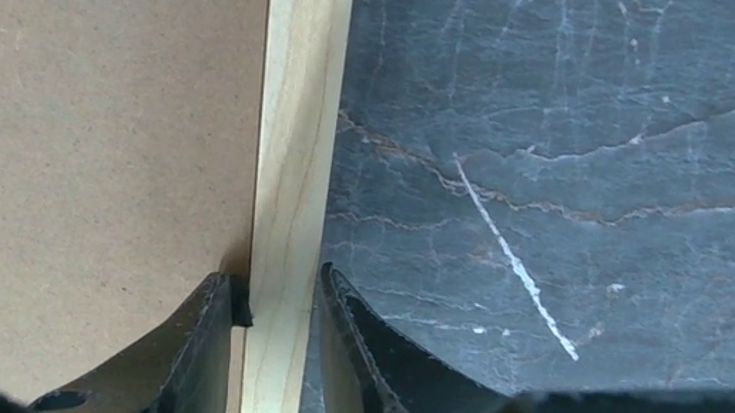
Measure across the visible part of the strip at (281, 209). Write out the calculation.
Physical span: about 1.6 cm
Edges: (253, 206), (324, 214)
Apparent span = sqrt((324 - 253)^2 + (214 - 206)^2) = 71 px
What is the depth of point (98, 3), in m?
0.127
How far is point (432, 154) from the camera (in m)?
0.142
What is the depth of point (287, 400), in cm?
17.1
